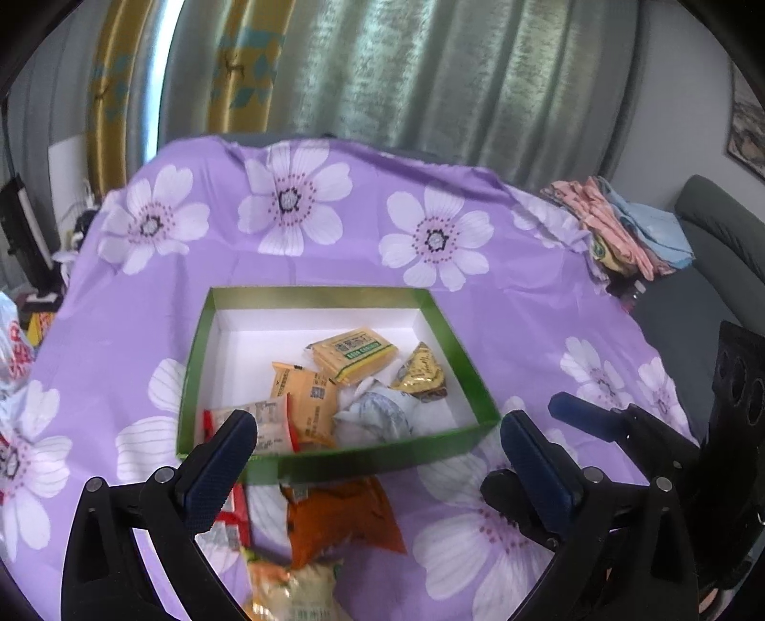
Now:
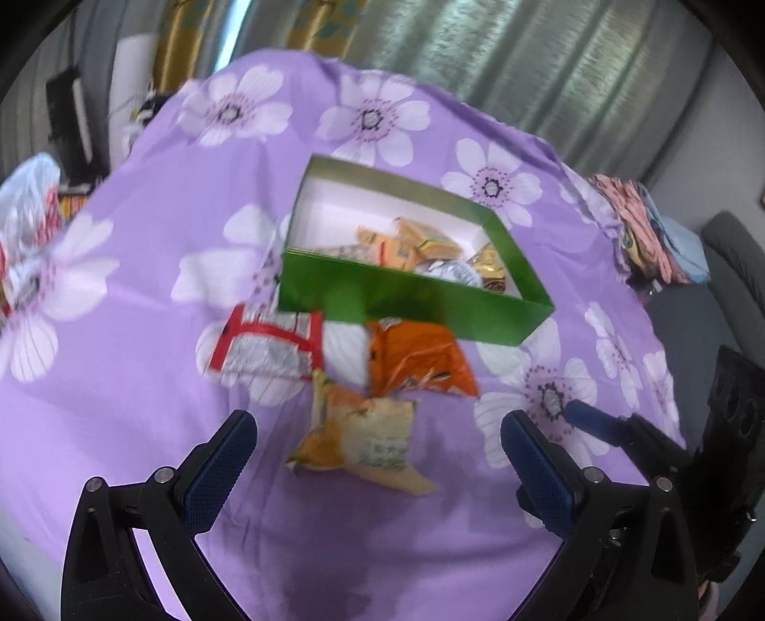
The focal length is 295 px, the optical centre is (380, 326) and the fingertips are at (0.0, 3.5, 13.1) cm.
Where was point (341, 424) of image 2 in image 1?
[265, 598]
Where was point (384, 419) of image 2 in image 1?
[307, 587]
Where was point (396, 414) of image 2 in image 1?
[317, 581]
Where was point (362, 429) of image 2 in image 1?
[286, 599]
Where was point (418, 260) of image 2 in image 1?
[339, 389]
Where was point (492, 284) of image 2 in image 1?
[429, 395]
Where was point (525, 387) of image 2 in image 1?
[479, 500]
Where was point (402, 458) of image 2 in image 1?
[326, 618]
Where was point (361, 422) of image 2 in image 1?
[284, 593]
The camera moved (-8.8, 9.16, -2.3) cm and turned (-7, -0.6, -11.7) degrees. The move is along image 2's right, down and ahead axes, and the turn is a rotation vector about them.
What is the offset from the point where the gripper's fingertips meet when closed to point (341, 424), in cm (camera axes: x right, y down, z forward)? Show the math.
Same point in image 1: (265, 598)
Lens distortion: too large to triangulate
Depth: about 16.9 cm
Right of the camera: about -2.3 cm
Down from the camera: about 5.9 cm
From the fingertips = (right, down, depth) - fingertips = (-2.3, 5.9, 16.9) - (0.0, 3.5, 13.1) = (-2.3, 2.4, 3.8) cm
Between the fingers? no
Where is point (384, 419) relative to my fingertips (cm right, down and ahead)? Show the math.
Same point in image 1: (307, 587)
Lens distortion: too large to triangulate
Depth: about 18.7 cm
Right of the camera: about 0.3 cm
Down from the camera: about 6.1 cm
From the fingertips = (right, down, depth) - fingertips = (0.3, 6.1, 18.7) - (0.0, 3.5, 13.1) = (0.3, 2.6, 5.6) cm
Between the fingers? no
